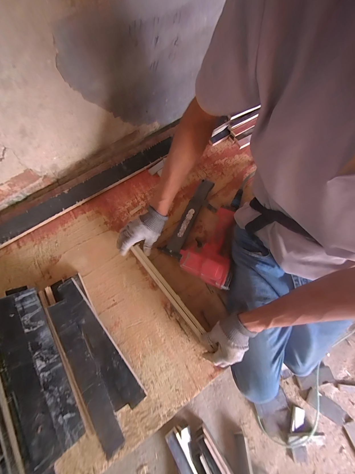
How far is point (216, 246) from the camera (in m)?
0.54
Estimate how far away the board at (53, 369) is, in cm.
44.0
